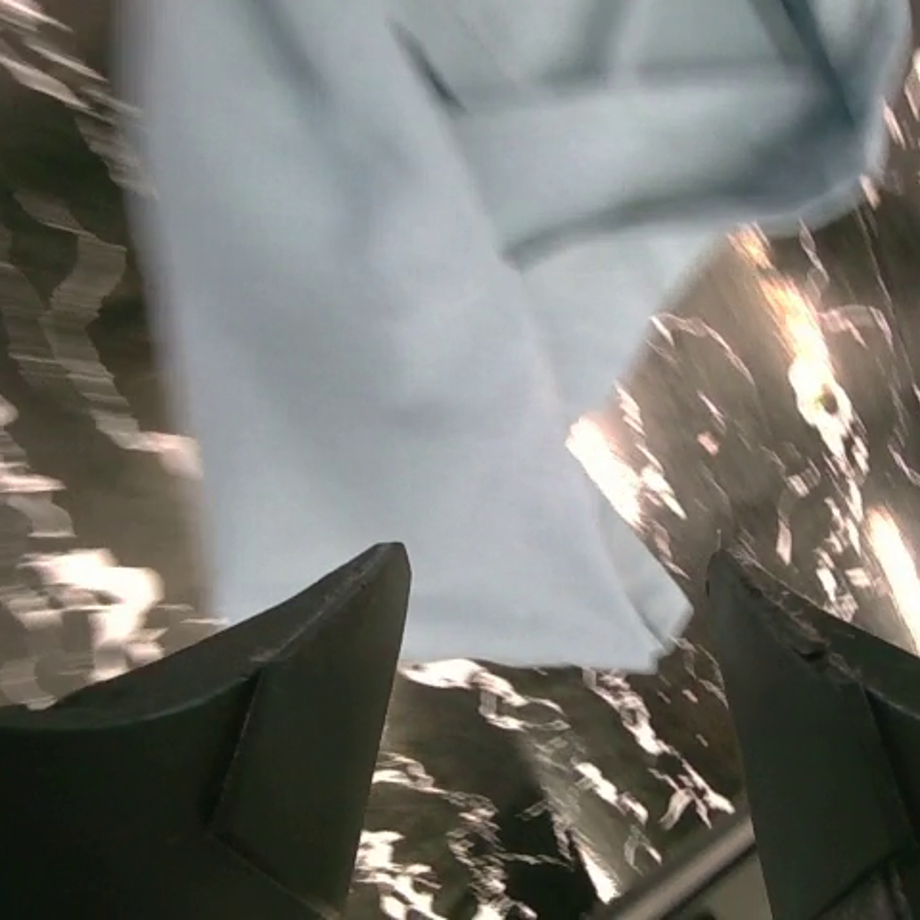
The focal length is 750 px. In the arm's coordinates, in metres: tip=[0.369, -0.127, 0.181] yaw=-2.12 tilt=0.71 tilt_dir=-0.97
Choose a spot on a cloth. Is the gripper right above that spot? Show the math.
Cloth: pixel (424, 215)
Spot straight below the gripper: (431, 431)
Error right in the image ≈ -0.001 m
Error up in the image ≈ 0.079 m
Image right, in the arm's axes = (cos(yaw), sin(yaw)) = (cos(-2.12), sin(-2.12)) = (-0.522, -0.853)
Image up, in the arm's axes = (-sin(yaw), cos(yaw)) = (0.853, -0.522)
Move = error right · image right + error up · image up = -0.001 · (-0.522, -0.853) + 0.079 · (0.853, -0.522) = (0.068, -0.040) m
Goal = tip + move = (0.369, -0.127) + (0.068, -0.040) = (0.437, -0.167) m
Length of the move = √(0.068² + (-0.040)²) = 0.079 m
Lined up (within 0.02 m)? 0.079 ≥ 0.02, so no
